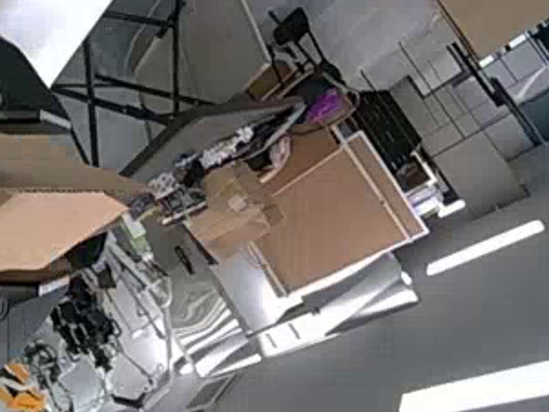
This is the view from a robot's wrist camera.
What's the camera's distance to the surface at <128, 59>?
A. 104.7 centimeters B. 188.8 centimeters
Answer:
B.
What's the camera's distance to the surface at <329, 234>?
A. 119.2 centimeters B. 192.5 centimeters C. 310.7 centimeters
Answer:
C.
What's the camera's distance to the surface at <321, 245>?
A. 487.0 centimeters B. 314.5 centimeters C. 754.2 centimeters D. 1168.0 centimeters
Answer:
B.
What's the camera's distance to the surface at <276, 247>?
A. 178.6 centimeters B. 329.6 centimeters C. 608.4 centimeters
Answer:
B.
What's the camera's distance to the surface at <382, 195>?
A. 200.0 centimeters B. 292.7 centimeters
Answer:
B.
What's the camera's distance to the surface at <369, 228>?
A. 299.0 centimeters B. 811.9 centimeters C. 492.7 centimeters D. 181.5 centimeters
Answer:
A.
